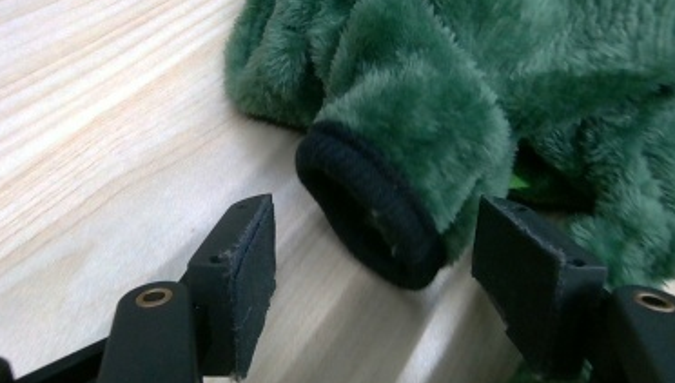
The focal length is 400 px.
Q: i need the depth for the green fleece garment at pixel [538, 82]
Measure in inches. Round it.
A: 4 in
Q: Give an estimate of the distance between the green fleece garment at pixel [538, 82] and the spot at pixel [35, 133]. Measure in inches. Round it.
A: 6 in
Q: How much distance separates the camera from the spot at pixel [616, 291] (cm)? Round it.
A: 6 cm
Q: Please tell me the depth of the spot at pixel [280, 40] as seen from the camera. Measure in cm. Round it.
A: 12 cm
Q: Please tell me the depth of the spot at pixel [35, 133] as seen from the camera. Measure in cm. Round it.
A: 12 cm
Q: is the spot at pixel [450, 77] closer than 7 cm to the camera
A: no
